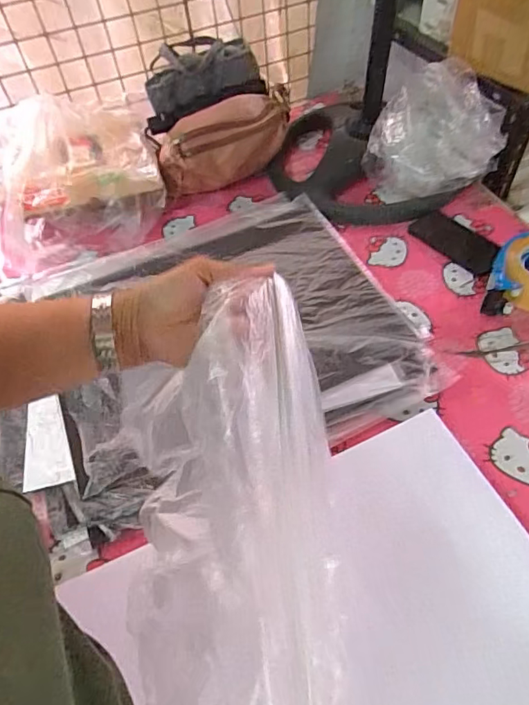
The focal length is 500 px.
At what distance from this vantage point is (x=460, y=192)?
91.5 cm

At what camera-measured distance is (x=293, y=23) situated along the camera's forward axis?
1069 millimetres

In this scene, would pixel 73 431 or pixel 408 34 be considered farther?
pixel 408 34

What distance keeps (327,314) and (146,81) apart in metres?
0.645

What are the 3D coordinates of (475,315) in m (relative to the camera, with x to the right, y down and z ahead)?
(0.322, -0.057, 0.759)

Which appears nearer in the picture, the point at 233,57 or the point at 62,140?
the point at 62,140

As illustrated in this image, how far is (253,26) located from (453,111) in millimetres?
505

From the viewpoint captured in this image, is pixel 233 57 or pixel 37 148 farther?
pixel 233 57

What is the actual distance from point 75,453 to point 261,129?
634mm

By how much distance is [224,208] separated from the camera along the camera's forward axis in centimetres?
97.1

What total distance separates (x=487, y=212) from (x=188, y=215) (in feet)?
1.828

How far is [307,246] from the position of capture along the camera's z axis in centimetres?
86.4

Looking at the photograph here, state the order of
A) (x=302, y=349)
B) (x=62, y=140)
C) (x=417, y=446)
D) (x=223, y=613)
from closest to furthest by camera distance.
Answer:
(x=223, y=613), (x=302, y=349), (x=417, y=446), (x=62, y=140)

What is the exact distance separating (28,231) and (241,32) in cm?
61.0

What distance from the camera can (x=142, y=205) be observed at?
915mm

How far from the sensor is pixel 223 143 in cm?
89.8

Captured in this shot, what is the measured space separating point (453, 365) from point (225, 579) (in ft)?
1.693

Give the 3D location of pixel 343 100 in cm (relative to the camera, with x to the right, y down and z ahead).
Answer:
(18.1, -58.1, 113.3)

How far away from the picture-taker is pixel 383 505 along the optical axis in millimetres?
572

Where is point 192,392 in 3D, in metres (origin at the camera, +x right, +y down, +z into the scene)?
(-0.053, 0.029, 0.373)

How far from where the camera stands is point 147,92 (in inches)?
40.41

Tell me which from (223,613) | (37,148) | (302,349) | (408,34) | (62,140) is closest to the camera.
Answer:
(223,613)

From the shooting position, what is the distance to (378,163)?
2.976ft
